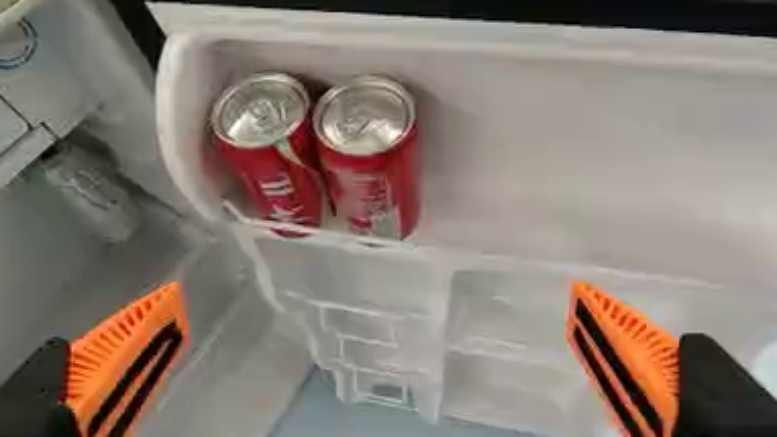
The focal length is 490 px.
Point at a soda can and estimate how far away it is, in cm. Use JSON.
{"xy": [370, 164], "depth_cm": 24.7}
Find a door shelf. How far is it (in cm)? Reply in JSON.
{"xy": [639, 156], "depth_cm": 27.1}
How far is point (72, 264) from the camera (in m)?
0.680
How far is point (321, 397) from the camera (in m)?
0.822
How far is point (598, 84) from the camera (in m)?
0.241
